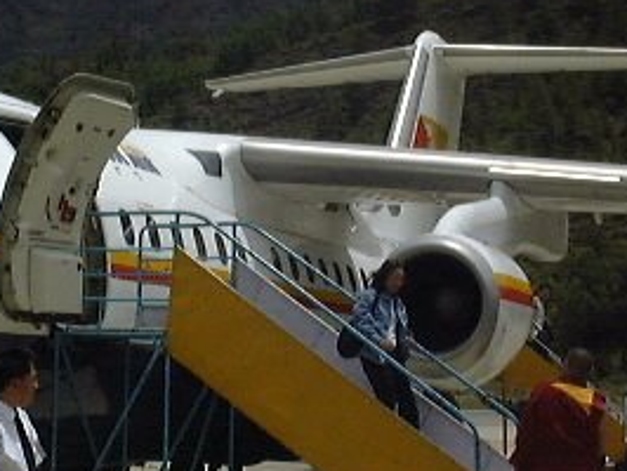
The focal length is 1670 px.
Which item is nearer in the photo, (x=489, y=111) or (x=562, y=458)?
(x=562, y=458)

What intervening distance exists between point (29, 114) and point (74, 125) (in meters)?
1.45

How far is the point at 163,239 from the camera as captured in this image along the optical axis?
13.1m

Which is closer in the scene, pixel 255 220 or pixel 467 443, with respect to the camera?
pixel 467 443

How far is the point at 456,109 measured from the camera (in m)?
20.7

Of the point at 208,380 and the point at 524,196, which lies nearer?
the point at 208,380

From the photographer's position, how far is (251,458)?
15.1 meters

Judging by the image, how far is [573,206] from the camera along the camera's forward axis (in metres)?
15.7

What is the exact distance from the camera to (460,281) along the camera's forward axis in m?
13.4

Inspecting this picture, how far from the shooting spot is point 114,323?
11553mm

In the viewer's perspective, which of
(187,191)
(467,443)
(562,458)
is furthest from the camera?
(187,191)

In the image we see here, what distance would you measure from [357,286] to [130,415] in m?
5.42

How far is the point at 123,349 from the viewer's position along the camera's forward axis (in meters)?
11.7

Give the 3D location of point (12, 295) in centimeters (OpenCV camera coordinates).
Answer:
(-184, 37, 1016)

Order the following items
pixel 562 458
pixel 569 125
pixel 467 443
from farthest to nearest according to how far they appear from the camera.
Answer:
pixel 569 125
pixel 467 443
pixel 562 458

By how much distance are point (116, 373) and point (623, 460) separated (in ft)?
25.3

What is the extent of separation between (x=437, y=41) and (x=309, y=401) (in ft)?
32.8

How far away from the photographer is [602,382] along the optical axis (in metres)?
46.0

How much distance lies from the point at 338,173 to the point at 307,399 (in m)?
4.48

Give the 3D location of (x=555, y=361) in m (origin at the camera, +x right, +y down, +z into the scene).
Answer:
(2.87, 1.50, 20.00)

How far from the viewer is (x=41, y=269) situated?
34.1 ft

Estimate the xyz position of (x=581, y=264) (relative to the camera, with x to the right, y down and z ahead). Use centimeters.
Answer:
(932, 103, 5877)

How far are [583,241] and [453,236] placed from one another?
169 feet
